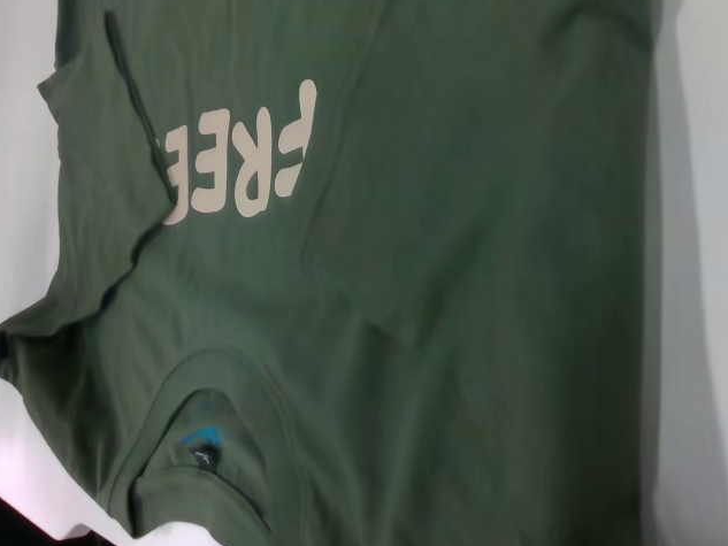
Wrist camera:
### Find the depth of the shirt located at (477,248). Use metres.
About 0.221m from the camera.

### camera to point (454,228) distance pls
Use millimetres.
Maybe 230mm.

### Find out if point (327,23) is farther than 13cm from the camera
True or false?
True.

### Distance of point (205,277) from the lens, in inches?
Roughly 14.3in.

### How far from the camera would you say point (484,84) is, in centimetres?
22.3cm.

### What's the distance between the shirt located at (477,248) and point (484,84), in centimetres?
About 5.3cm, straight-line.

